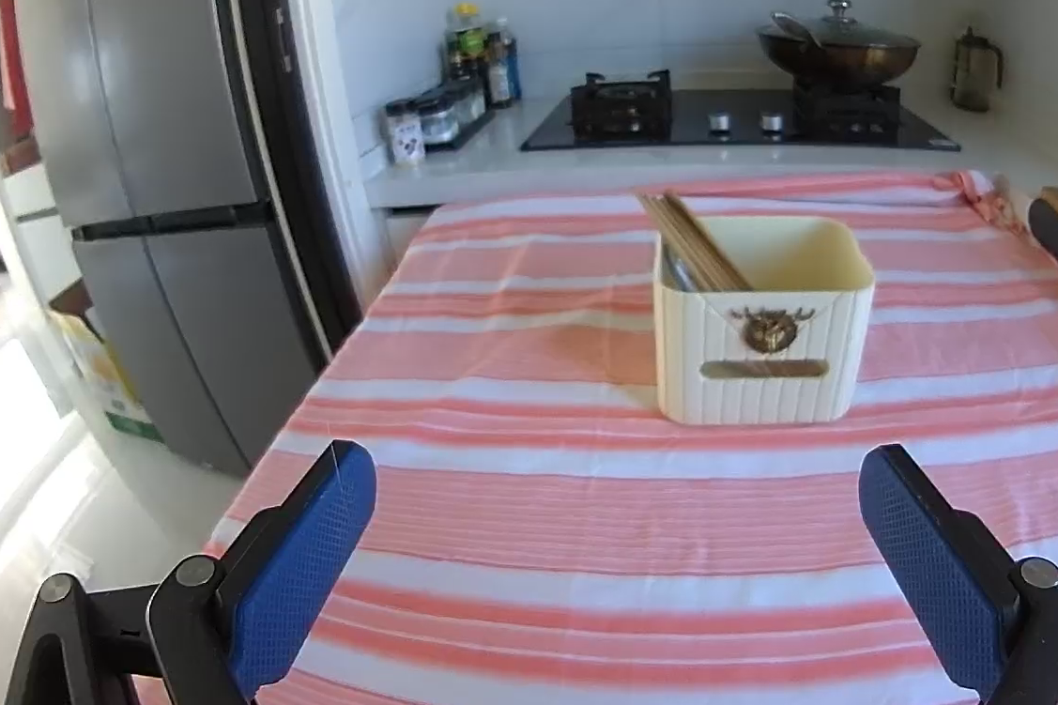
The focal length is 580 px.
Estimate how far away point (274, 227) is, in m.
0.884
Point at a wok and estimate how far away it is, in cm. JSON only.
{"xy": [840, 53], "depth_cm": 87.2}
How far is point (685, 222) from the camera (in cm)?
48.6
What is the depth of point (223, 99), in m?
0.773
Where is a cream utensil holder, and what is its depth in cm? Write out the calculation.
Position in the image: (777, 354)
Endpoints: (655, 320), (868, 320)
Apparent span = 868 - 655 = 213 px
Physical span ≈ 15.6 cm
Depth = focal length × physical span / apparent span = 580 × 15.6 / 213 = 42.5 cm
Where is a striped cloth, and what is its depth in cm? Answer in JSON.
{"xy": [600, 629], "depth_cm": 30.2}
